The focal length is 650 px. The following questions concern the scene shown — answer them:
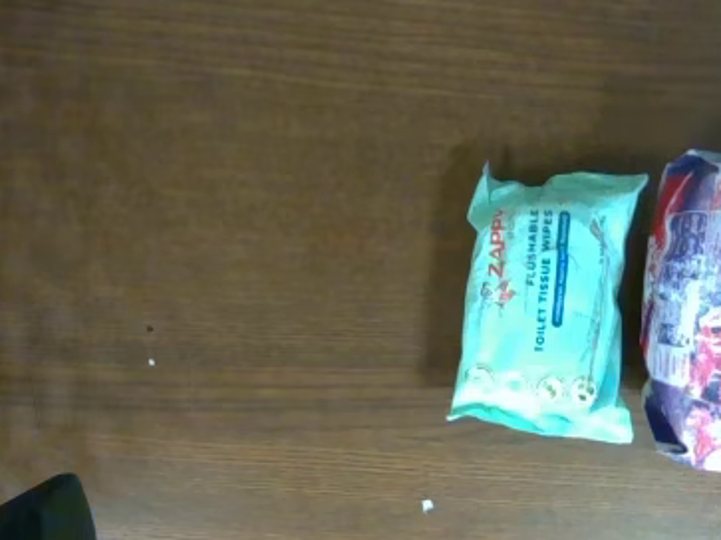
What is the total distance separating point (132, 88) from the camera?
0.33 meters

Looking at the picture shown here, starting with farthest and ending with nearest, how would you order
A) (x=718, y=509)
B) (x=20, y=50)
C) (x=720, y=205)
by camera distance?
1. (x=20, y=50)
2. (x=718, y=509)
3. (x=720, y=205)

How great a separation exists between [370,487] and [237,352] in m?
0.09

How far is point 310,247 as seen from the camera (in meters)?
0.32

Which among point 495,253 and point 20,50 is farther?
point 20,50

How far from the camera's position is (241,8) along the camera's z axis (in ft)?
1.06

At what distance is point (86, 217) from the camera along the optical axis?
1.078ft

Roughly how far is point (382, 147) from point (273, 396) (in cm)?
13.4

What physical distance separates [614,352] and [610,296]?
0.03m

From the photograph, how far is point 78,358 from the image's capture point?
0.33 m

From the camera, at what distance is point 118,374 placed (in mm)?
328

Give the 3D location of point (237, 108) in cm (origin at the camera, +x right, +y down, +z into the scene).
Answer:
(-5.9, -7.9, 32.3)

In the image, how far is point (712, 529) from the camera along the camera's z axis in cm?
30.7

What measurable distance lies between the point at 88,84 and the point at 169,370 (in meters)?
0.15

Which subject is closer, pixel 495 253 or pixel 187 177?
pixel 495 253

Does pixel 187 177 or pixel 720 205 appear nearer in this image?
pixel 720 205

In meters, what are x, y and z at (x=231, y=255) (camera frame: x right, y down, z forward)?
(-0.063, -0.007, 0.324)

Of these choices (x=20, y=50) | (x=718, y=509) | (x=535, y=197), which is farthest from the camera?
(x=20, y=50)

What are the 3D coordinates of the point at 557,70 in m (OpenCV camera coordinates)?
(0.097, -0.098, 0.312)

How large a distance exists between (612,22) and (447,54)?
83 mm

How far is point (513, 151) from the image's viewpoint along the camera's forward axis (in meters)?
0.31

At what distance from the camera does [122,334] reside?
32.8 centimetres

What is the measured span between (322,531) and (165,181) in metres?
0.19
